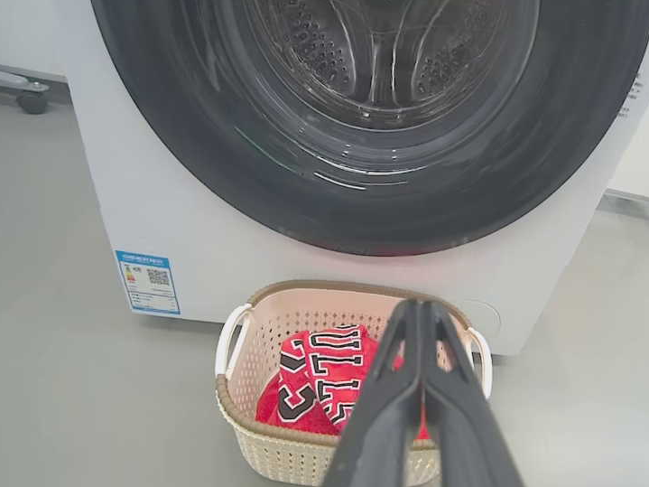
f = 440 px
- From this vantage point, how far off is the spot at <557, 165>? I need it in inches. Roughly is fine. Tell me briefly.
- Along the camera's viewing axis, the spot at <557, 165> is 16 inches out.
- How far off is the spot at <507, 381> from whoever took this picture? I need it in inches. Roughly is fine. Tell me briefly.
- From where the picture was taken, the spot at <507, 381> is about 26 inches away.
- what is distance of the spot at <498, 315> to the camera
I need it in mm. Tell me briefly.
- The spot at <498, 315> lies at roughly 590 millimetres from the camera.
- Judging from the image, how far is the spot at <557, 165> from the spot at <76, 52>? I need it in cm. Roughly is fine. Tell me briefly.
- The spot at <557, 165> and the spot at <76, 52> are 48 centimetres apart.
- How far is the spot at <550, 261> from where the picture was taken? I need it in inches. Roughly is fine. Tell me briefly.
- From the viewpoint of this photo, the spot at <550, 261> is 21 inches away.
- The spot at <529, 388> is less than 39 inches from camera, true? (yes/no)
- Yes.
